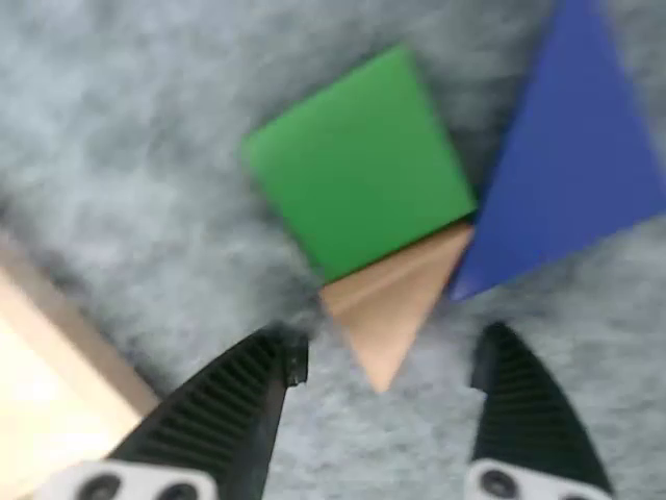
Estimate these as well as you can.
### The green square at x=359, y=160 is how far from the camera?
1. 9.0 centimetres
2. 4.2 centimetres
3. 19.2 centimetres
1. 9.0 centimetres

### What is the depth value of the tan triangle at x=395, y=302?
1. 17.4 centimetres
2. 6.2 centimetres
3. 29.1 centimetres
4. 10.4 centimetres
4. 10.4 centimetres

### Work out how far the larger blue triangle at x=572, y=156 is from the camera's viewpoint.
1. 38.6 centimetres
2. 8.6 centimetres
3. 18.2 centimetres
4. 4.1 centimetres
2. 8.6 centimetres

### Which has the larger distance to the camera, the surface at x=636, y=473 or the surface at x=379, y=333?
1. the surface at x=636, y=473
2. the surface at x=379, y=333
1. the surface at x=636, y=473

